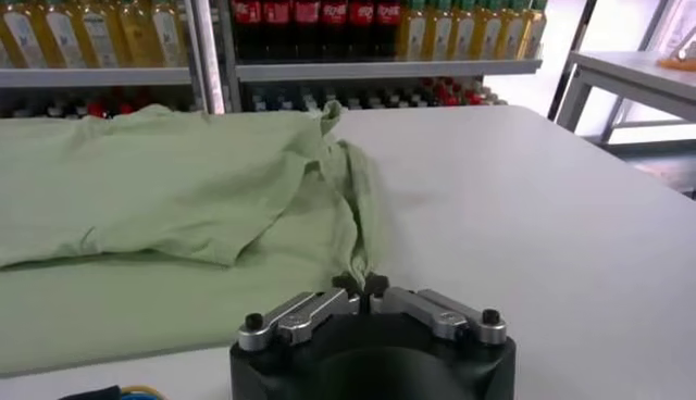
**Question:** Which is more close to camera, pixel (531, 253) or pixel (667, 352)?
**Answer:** It's pixel (667, 352).

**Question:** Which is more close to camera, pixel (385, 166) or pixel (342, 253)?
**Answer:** It's pixel (342, 253).

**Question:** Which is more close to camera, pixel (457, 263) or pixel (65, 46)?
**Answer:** It's pixel (457, 263).

